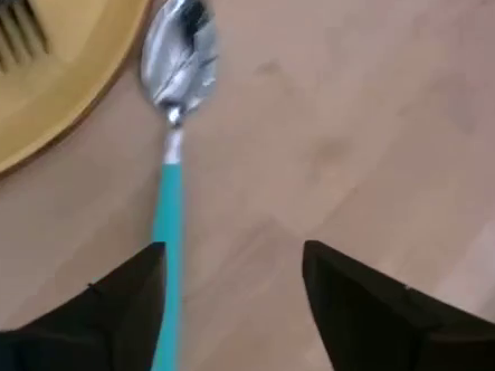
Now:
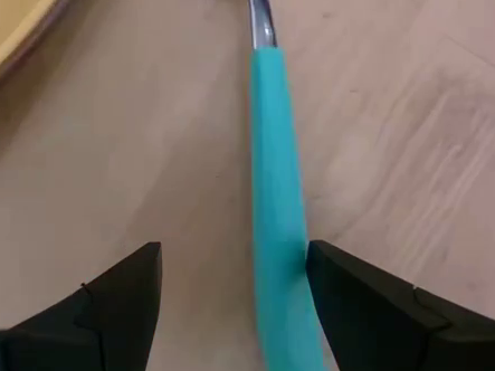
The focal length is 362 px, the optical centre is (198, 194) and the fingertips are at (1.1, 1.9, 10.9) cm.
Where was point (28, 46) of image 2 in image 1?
[41, 152]
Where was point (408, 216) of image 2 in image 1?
[230, 297]
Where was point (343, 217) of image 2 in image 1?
[193, 290]
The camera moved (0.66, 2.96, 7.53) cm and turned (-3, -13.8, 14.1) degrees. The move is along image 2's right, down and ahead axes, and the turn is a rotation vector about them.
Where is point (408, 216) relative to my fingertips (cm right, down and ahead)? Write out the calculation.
Same point in image 1: (230, 297)
Lens distortion: small
With the camera's turn undone = (230, 297) rotated by (3, 13.8, -14.1) degrees = (343, 260)
Shift in x = 343 - 408 = -65 px
Pixels from centre = 343 - 198 = 145 px
Depth = (focal length × move right - pixels from centre × move ahead) / shift = (362 × 0.66 - 145 × 7.53) / (-65) = (238.92 - 1091.85) / (-65) = -852.93 / (-65) = 13.1 cm
Right of the camera = (x - centre x) × depth / focal length = (408 - 198) × 13.1 / 362 = 7.6 cm
Down from the camera = (y - centre y) × depth / focal length = (216 - 194) × 13.1 / 362 = 0.8 cm
From the fingertips = (right, down, depth) - fingertips = (7.6, 0.8, 13.1) - (1.1, 1.9, 10.9) = (6.5, -1.1, 2.2) cm
Between the fingers? no
